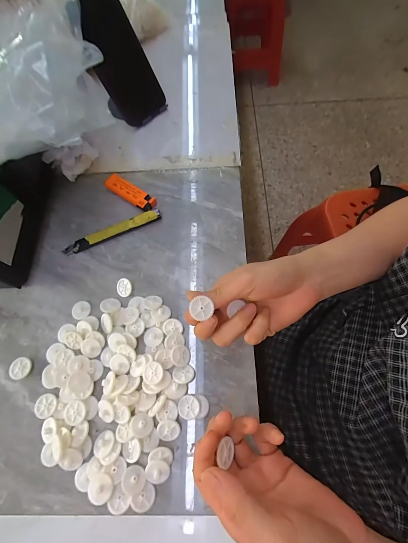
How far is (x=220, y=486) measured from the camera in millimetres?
180

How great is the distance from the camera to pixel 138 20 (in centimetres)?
50.0

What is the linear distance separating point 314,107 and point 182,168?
1.608m

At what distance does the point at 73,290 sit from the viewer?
0.330m

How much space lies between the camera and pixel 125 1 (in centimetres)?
48.9

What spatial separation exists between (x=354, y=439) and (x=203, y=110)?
0.499 meters

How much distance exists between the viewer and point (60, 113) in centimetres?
27.5

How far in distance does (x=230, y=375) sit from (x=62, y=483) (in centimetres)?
18.6

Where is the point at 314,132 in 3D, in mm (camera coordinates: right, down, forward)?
(642, -818, 1486)

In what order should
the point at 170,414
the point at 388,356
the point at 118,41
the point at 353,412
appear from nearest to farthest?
the point at 388,356 → the point at 170,414 → the point at 353,412 → the point at 118,41

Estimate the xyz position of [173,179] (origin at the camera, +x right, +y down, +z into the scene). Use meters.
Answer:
(-0.045, -0.137, 0.385)

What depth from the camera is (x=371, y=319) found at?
322 millimetres

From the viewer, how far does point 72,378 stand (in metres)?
0.274

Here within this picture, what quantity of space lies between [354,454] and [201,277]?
25.9 cm

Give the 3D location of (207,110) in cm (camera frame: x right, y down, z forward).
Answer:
(0.6, -27.4, 43.3)

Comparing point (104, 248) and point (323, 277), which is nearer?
point (323, 277)

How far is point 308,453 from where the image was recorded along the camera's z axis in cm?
36.5

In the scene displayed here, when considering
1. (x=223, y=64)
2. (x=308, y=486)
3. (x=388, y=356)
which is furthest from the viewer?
(x=223, y=64)

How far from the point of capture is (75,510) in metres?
0.248

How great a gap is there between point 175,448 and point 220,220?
0.855ft

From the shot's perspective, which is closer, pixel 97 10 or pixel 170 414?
pixel 170 414

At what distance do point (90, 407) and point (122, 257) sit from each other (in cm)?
17.0
